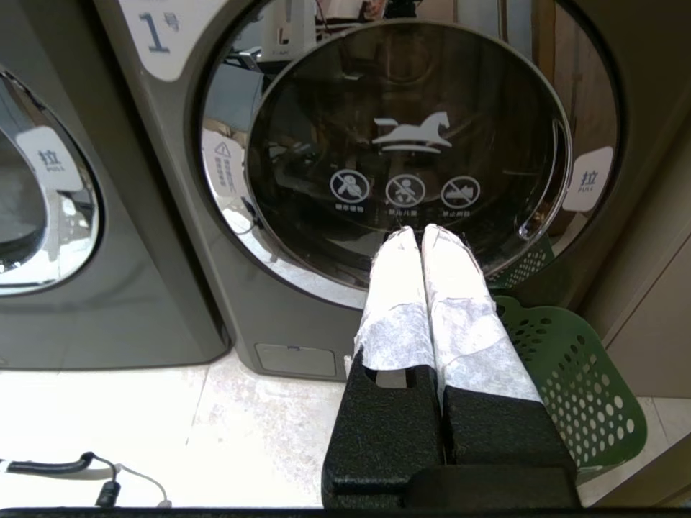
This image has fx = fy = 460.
Need depth of pixel (206, 250) from the camera.
A. 775 mm
B. 1259 mm
C. 2045 mm
D. 3322 mm
Answer: A
Pixel (183, 420) nearer to the lens than pixel (520, 278)?
A. Yes
B. No
Answer: B
Report the depth value at pixel (43, 334).
A. 461 mm
B. 975 mm
C. 317 mm
D. 671 mm
Answer: B
Is pixel (223, 455) more than 470 mm from where the picture was taken?
A. No
B. Yes
Answer: B
Range to pixel (9, 225)?
A. 759 mm
B. 373 mm
C. 183 mm
Answer: A
